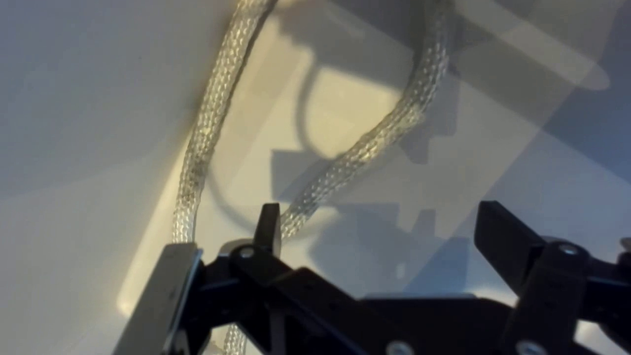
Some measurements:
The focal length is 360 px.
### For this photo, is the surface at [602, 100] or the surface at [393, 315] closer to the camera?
The surface at [393, 315].

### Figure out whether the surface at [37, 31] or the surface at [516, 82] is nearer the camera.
The surface at [37, 31].

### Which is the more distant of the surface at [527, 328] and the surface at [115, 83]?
The surface at [115, 83].

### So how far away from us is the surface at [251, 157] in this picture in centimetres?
Approximately 21.6 centimetres.

